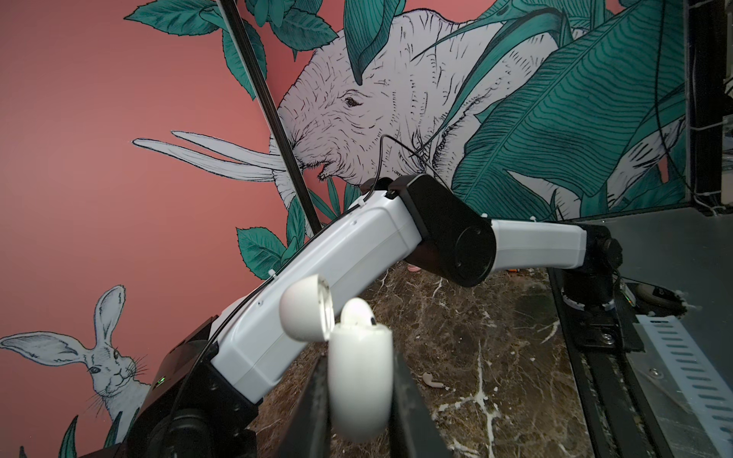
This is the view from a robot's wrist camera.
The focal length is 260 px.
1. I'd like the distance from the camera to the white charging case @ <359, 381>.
Somewhere near 72 mm.
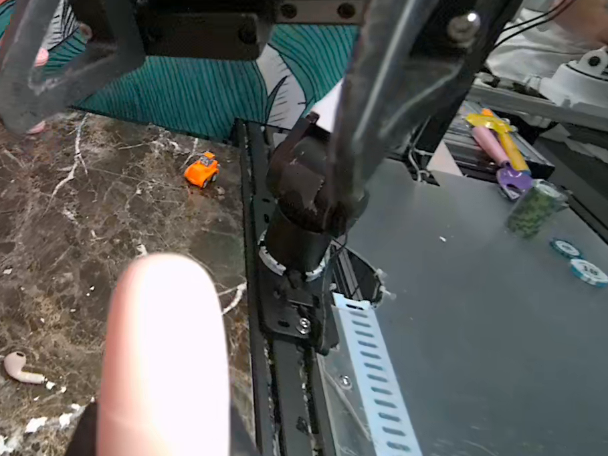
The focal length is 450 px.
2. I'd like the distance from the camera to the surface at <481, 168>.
Somewhere near 893 mm.
